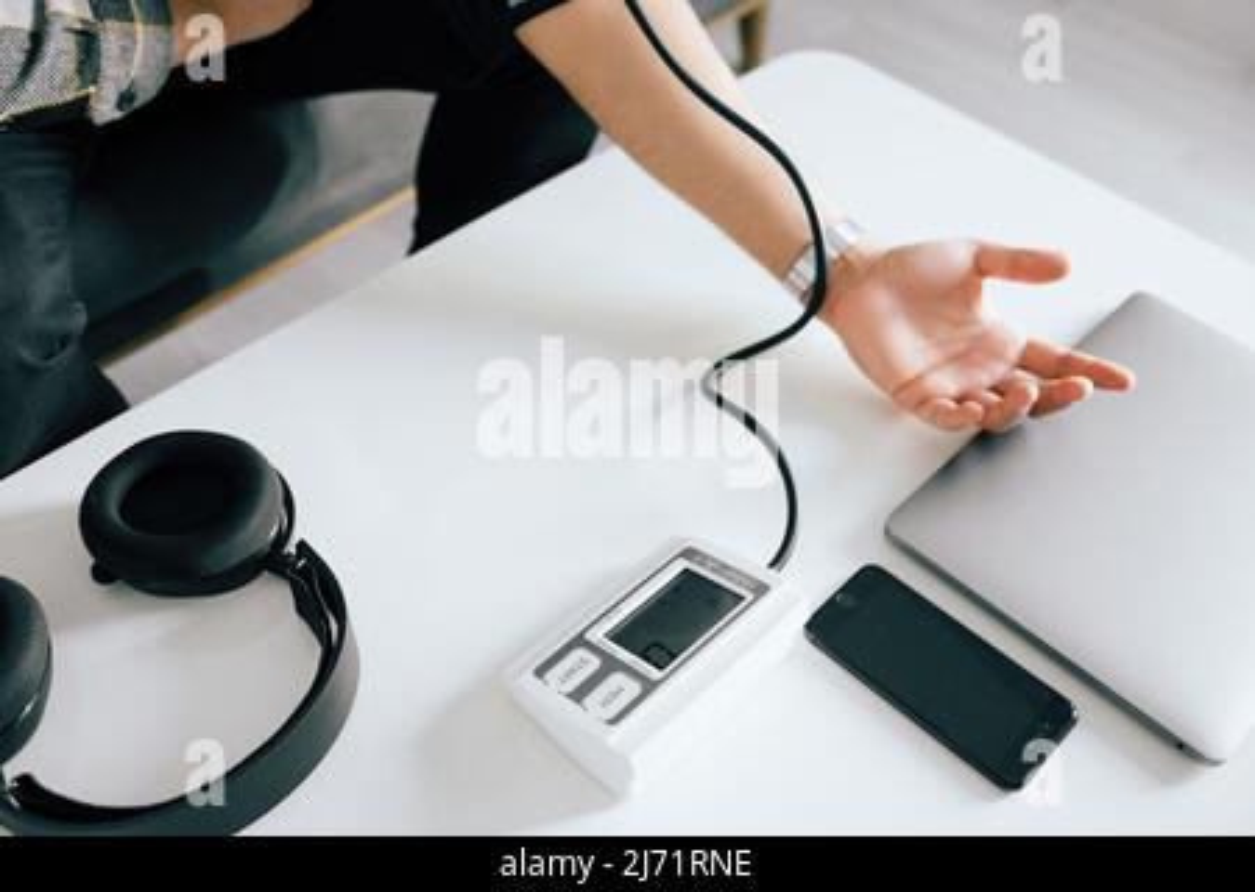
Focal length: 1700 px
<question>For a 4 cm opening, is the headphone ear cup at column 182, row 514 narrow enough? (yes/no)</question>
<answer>No</answer>
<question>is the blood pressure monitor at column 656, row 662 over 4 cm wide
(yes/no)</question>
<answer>Yes</answer>
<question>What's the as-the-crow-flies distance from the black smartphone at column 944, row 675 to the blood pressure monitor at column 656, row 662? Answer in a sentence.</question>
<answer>The estimated distance from the blood pressure monitor at column 656, row 662 to the black smartphone at column 944, row 675 is 14.2 cm.</answer>
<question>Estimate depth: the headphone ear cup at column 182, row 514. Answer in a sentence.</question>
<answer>The camera's distance to the headphone ear cup at column 182, row 514 comes out to 81.1 cm.</answer>
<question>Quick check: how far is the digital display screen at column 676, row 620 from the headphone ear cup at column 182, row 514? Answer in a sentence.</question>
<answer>The estimated distance from the headphone ear cup at column 182, row 514 to the digital display screen at column 676, row 620 is 24.0 cm.</answer>
